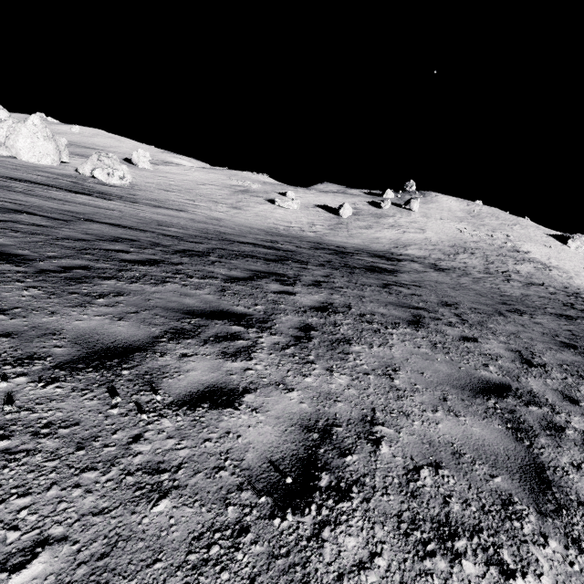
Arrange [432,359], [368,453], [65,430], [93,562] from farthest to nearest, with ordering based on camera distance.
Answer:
[432,359] > [368,453] > [65,430] > [93,562]

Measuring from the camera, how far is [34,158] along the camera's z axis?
3025 cm

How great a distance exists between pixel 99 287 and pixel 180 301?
1.18 meters

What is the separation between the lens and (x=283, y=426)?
251 cm

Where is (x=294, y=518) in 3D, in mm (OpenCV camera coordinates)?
(14, 1389, 1789)

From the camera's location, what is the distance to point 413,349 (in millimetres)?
4926

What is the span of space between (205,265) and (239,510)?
6.44 meters

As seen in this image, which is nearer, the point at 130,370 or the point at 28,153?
the point at 130,370

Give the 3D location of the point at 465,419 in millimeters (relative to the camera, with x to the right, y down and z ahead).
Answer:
(1938, 1419, 3256)

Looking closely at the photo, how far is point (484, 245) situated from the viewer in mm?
44312

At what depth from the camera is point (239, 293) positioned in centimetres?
581

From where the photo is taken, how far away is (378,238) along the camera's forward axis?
37.4 metres

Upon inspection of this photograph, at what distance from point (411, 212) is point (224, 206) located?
35632 millimetres

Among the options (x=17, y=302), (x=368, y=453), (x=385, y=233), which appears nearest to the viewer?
(x=368, y=453)

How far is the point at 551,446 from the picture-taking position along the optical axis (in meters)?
3.12

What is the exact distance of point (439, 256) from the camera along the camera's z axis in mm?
32781

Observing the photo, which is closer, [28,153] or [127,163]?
[28,153]

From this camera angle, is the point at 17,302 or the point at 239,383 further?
the point at 17,302

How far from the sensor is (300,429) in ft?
8.30

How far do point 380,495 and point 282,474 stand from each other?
2.34 ft

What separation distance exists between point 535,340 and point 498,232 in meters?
59.5

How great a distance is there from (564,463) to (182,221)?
18.9 m

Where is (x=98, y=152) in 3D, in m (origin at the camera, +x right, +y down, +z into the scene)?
(-21.27, -15.26, 32.03)
